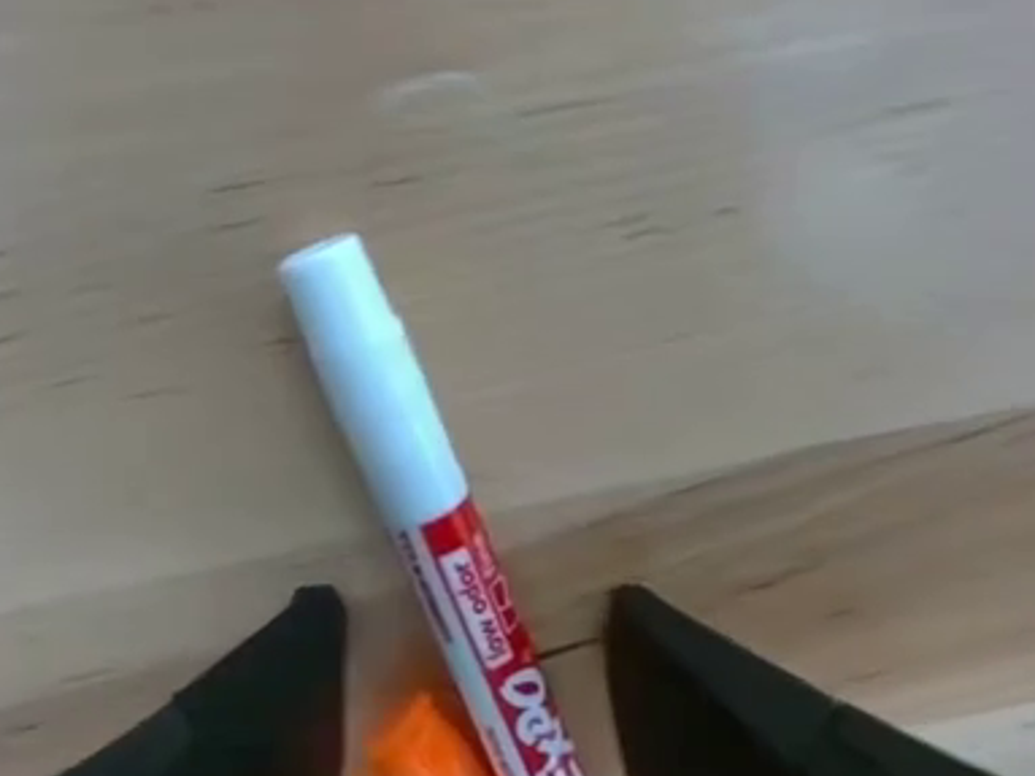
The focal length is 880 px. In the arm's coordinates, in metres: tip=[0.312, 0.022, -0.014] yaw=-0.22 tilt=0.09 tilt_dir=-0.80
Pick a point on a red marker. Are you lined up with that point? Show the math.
Red marker: pixel (355, 331)
Spot straight below the gripper: (492, 636)
Gap right in the image ≈ -0.017 m
Gap up in the image ≈ 0.042 m
Image right, in the arm's axes = (cos(yaw), sin(yaw)) = (cos(-0.22), sin(-0.22)) = (0.976, -0.218)
Image up, in the arm's axes = (-sin(yaw), cos(yaw)) = (0.218, 0.976)
Move = gap right · image right + gap up · image up = -0.017 · (0.976, -0.218) + 0.042 · (0.218, 0.976) = (-0.007, 0.045) m
Target = tip + move = (0.312, 0.022) + (-0.007, 0.045) = (0.305, 0.067) m
Distance to move = √((-0.007)² + 0.045²) = 0.046 m
Lined up (within 0.02 m)? 0.046 ≥ 0.02, so no
